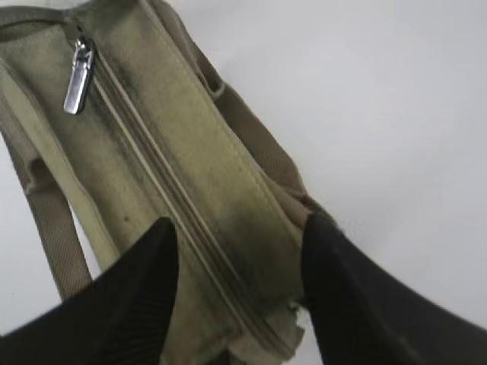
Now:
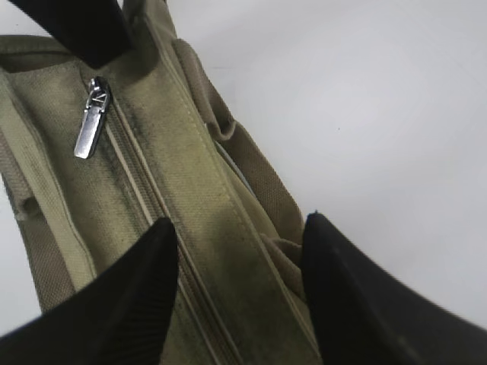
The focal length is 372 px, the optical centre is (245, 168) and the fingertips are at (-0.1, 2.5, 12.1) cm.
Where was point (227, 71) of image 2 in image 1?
[221, 52]
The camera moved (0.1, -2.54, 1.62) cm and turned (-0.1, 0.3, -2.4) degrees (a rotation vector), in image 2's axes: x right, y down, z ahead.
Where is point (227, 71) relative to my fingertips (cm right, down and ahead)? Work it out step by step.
Match in image 1: (221, 52)
Lens distortion: small
Without the rotation = (221, 52) rotated by (0.1, -0.3, 2.4) degrees = (224, 50)
Parallax in y = 50 − 71 = -21 px
Pixels from centre = 50 − 168 = -118 px
Depth = (focal length × move down − pixels from centre × move ahead) / parallax = (372 × (-2.54) − (-118) × 1.62) / (-21) = (-944.88 − (-191.16)) / (-21) = -753.72 / (-21) = 35.9 cm
Right of the camera = (x − centre x) × depth / focal length = (227 − 245) × 35.9 / 372 = -1.7 cm
Down from the camera = (y − centre y) × depth / focal length = (71 − 168) × 35.9 / 372 = -9.4 cm
From the fingertips = (right, down, depth) − fingertips = (-1.7, -9.4, 35.9) − (-0.1, 2.5, 12.1) = (-1.6, -11.9, 23.8) cm
Between the fingers? no
